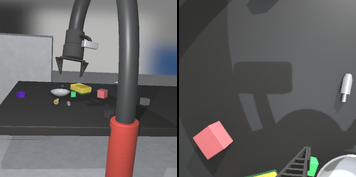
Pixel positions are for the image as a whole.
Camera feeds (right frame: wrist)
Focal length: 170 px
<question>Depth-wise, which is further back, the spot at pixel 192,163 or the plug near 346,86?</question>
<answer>the spot at pixel 192,163</answer>
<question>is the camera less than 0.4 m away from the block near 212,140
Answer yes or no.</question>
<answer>yes</answer>
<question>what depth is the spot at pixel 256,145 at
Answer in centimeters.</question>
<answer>approx. 21.9 cm</answer>
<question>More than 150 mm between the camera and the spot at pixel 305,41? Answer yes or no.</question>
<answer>yes</answer>
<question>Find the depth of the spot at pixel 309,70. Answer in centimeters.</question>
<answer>approx. 20.9 cm</answer>
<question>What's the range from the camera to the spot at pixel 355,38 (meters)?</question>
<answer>approx. 0.199 m</answer>
